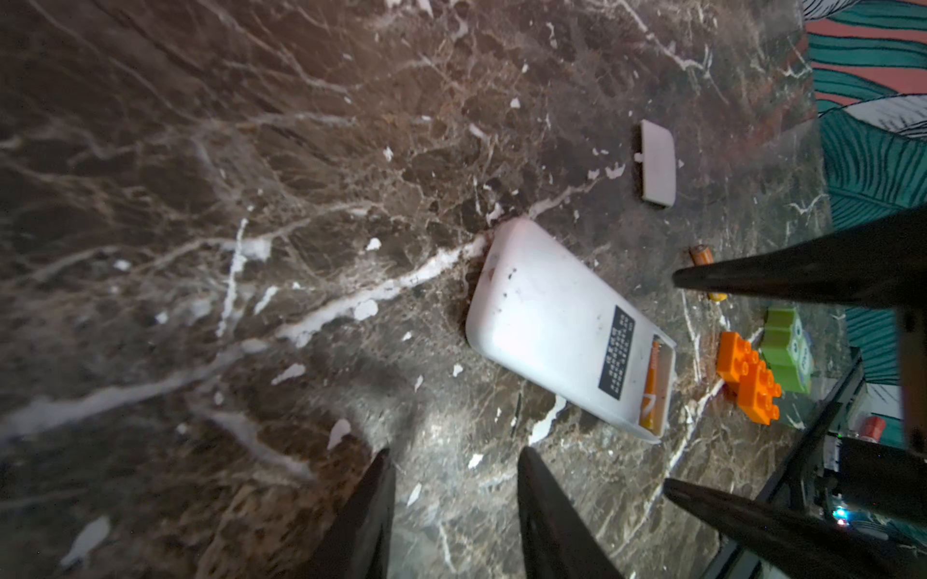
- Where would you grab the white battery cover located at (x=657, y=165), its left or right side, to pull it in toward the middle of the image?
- left
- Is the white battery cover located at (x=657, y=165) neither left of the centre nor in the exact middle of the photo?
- yes
